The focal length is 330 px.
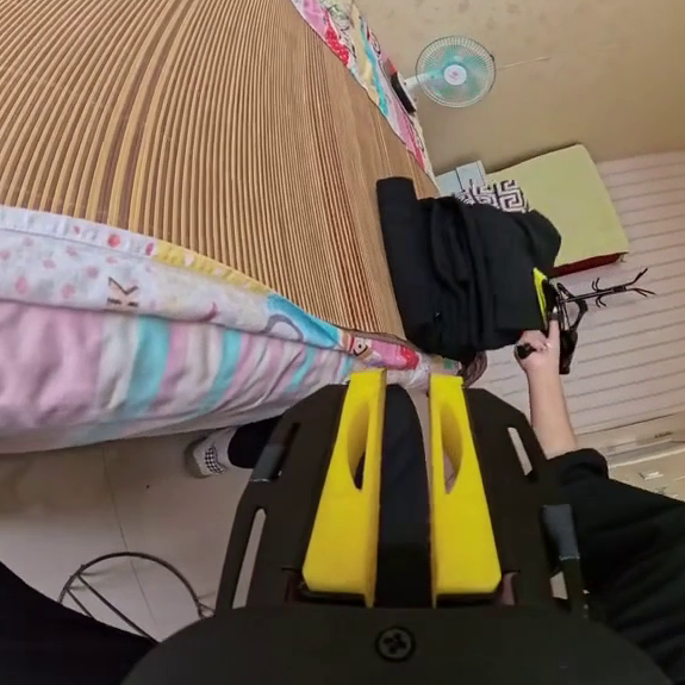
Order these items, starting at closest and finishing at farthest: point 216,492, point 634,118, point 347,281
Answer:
1. point 347,281
2. point 216,492
3. point 634,118

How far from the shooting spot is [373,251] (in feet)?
2.76

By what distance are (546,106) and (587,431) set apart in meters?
3.31

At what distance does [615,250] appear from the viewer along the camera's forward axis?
2.50 meters

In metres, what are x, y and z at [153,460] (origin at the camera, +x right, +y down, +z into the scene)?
(-0.614, 0.345, 0.953)

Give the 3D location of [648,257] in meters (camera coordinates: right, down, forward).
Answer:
(3.168, -1.042, 2.552)

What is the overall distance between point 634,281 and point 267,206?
3.68 metres

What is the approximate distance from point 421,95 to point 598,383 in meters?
3.15

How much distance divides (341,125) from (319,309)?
0.64 metres

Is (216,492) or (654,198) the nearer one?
(216,492)

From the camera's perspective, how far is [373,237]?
34.23 inches

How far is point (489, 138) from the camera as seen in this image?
2.76 metres

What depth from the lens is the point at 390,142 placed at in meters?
1.27

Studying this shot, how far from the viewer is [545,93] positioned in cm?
212.3

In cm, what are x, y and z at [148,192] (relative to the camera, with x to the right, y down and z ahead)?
(-21.2, -16.2, 32.1)

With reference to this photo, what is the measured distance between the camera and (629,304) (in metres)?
2.65

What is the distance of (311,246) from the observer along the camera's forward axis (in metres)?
0.60

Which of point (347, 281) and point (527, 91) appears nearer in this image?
point (347, 281)

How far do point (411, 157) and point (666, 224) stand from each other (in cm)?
328.5

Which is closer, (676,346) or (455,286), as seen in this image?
(455,286)

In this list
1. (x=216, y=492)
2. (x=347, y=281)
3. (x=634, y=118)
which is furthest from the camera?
(x=634, y=118)

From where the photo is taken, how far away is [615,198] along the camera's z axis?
2.76 m

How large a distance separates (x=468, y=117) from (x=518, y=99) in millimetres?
476
